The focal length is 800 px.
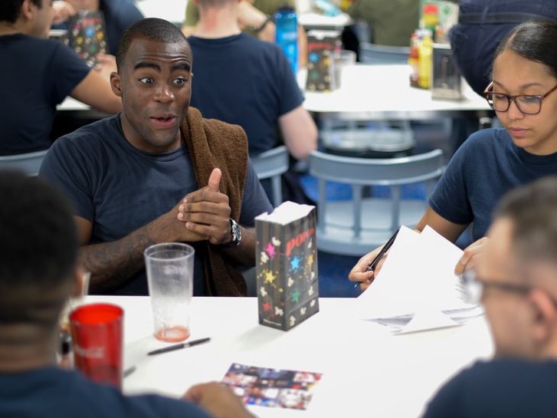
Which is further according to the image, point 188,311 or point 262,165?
point 262,165

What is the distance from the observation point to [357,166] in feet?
10.3

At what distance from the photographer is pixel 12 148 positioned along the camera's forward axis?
3.32 meters

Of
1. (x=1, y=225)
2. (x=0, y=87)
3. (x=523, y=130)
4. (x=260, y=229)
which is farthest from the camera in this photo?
(x=0, y=87)

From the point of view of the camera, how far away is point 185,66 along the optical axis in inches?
85.7

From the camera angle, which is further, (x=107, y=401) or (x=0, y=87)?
(x=0, y=87)

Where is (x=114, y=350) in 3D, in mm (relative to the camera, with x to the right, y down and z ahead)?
(-275, 238, 1360)

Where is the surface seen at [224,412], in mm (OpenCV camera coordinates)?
(-84, 313, 1243)

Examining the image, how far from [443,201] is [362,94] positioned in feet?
6.00

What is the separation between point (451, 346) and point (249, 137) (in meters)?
1.93

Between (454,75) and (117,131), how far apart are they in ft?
6.59

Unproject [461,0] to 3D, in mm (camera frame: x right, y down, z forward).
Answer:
(764, -870, 3304)

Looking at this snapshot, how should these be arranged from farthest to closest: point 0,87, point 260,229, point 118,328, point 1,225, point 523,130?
point 0,87, point 523,130, point 260,229, point 118,328, point 1,225

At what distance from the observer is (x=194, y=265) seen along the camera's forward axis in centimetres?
216

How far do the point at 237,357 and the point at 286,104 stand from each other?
6.47ft

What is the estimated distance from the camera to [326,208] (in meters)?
3.75

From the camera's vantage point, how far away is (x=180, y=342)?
162 cm

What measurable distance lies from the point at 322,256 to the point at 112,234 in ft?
7.13

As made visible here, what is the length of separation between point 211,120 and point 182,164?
0.57 ft

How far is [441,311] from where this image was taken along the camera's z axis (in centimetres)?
168

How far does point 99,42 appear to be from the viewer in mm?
3948

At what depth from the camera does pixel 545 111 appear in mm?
2010

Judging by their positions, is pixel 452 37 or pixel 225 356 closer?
pixel 225 356
